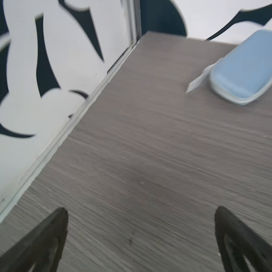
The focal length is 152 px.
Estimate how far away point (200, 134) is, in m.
0.23
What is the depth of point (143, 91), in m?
0.30
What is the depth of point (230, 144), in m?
0.22
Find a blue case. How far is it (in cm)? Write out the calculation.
Position in the image: (250, 68)
Edge pixels: (238, 45), (270, 86)
Apparent size = √((270 - 238)² + (86 - 45)²) = 52 px
Physical size ≈ 9.1 cm
Distance from the camera = focal length · physical size / apparent size = 152 · 9.1 / 52 = 26.6 cm
